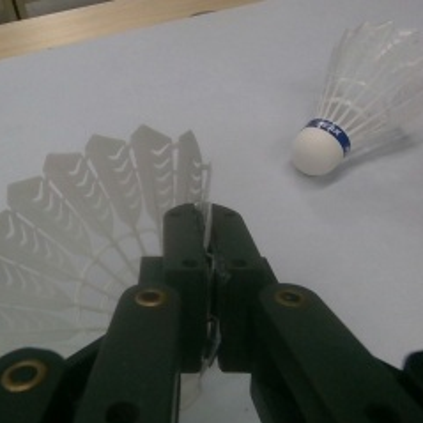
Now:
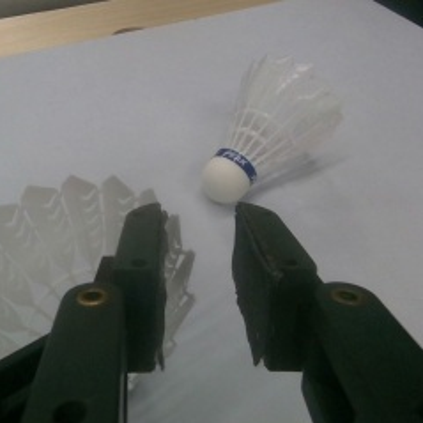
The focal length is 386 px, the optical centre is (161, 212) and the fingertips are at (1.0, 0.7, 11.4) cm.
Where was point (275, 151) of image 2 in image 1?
[371, 121]
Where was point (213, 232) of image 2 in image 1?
[302, 205]
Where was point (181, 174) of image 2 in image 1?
[267, 147]
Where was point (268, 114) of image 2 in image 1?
[364, 82]
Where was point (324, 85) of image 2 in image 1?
out of view
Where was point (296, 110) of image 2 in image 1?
[396, 78]
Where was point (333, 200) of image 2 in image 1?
out of view
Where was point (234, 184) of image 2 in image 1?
[326, 156]
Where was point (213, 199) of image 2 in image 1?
[302, 171]
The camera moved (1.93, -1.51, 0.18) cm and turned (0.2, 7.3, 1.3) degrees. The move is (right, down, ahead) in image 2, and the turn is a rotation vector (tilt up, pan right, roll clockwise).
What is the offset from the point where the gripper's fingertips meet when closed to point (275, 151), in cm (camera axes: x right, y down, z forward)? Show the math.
Same point in image 1: (371, 121)
Lens distortion: small
With the camera's turn undone = (371, 121) rotated by (-0.2, -7.3, -1.3) degrees = (309, 124)
Shift in x = 309 − 275 = 34 px
Pixels from centre = 309 − 161 = 148 px
Depth = (focal length × move right − pixels from centre × move ahead) / shift = (386 × 1.93 − 148 × 0.18) / 34 = (744.98 − 26.64) / 34 = 718.34 / 34 = 21.1 cm
Right of the camera = (x − centre x) × depth / focal length = (275 − 161) × 21.1 / 386 = 6.2 cm
Down from the camera = (y − centre y) × depth / focal length = (151 − 212) × 21.1 / 386 = -3.3 cm
Offset = (right, down, depth) − fingertips = (6.2, -3.3, 21.1) − (1.0, 0.7, 11.4) = (5.2, -4.0, 9.7) cm
Between the fingers? no
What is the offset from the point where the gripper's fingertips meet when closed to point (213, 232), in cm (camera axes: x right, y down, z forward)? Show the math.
Same point in image 1: (302, 205)
Lens distortion: small
With the camera's turn undone = (302, 205) rotated by (-0.2, -7.3, -1.3) degrees = (248, 204)
Shift in x = 248 − 213 = 35 px
Pixels from centre = 248 − 161 = 87 px
Depth = (focal length × move right − pixels from centre × move ahead) / shift = (386 × 1.93 − 87 × 0.18) / 35 = (744.98 − 15.66) / 35 = 729.32 / 35 = 20.8 cm
Right of the camera = (x − centre x) × depth / focal length = (213 − 161) × 20.8 / 386 = 2.8 cm
Down from the camera = (y − centre y) × depth / focal length = (232 − 212) × 20.8 / 386 = 1.1 cm
Offset = (right, down, depth) − fingertips = (2.8, 1.1, 20.8) − (1.0, 0.7, 11.4) = (1.8, 0.4, 9.4) cm
Between the fingers? no
